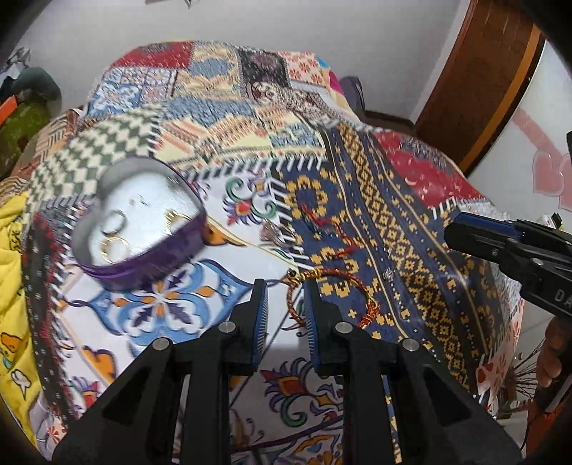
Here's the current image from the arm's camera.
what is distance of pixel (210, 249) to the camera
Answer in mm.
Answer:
150 mm
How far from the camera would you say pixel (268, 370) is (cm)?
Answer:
11.2 cm
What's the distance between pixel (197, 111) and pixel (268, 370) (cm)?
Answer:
24.5 cm
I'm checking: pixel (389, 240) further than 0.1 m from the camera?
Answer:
yes
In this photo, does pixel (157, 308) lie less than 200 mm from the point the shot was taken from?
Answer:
yes
